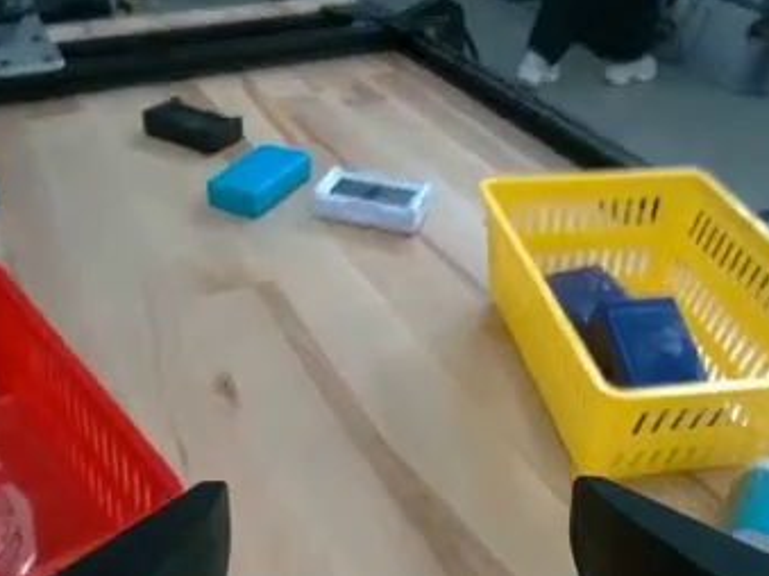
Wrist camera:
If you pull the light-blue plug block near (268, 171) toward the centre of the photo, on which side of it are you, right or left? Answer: right
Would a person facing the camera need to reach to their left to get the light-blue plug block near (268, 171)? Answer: no
